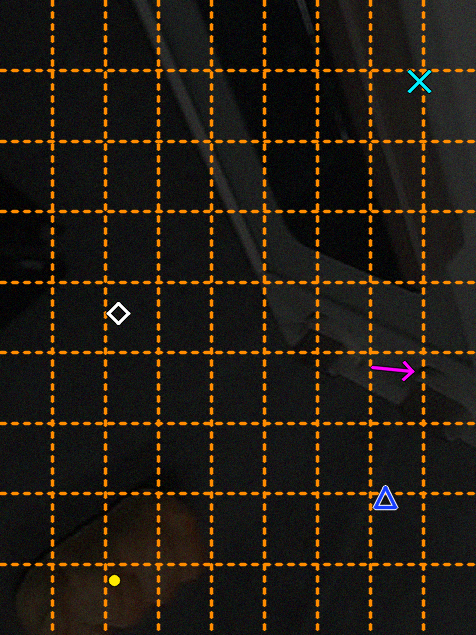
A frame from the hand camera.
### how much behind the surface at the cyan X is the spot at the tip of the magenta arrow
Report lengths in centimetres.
approx. 15.4 cm

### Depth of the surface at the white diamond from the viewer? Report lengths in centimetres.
approx. 49.6 cm

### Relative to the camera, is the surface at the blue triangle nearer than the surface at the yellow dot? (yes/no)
no

